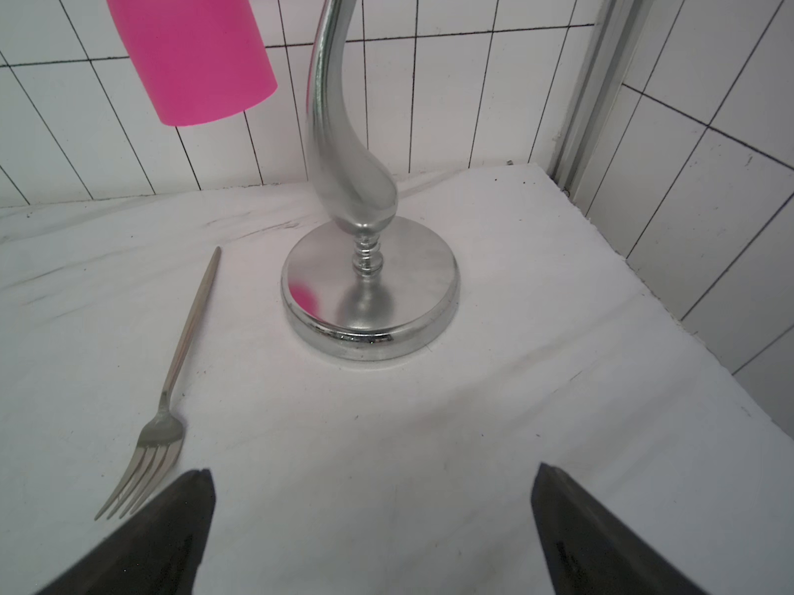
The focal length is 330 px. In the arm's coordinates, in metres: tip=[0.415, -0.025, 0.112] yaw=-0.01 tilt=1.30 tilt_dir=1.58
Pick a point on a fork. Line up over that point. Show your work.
Fork: at (163, 432)
Where the gripper would land: (378, 571)
Gap right in the image ≈ -0.131 m
Gap up in the image ≈ 0.062 m
Image right, in the arm's axes = (cos(yaw), sin(yaw)) = (cos(-0.01), sin(-0.01)) = (1.000, -0.010)
Image up, in the arm's axes = (-sin(yaw), cos(yaw)) = (0.010, 1.000)
Move = gap right · image right + gap up · image up = -0.131 · (1.000, -0.010) + 0.062 · (0.010, 1.000) = (-0.130, 0.063) m
Goal = tip + move = (0.415, -0.025) + (-0.130, 0.063) = (0.285, 0.038) m
Length of the move = √((-0.130)² + 0.063²) = 0.144 m
Lined up before moving (within 0.02 m)? 0.144 ≥ 0.02, so no
